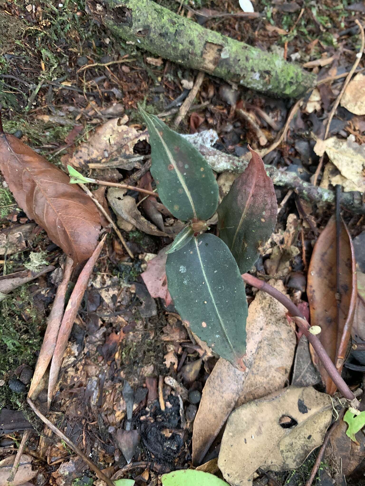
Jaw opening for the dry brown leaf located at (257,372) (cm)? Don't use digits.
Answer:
three centimetres
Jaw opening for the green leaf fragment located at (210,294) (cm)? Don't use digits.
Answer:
three centimetres
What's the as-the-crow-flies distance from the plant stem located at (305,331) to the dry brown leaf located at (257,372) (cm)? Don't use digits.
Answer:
three centimetres
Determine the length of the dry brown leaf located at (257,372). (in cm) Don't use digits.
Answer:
nine centimetres
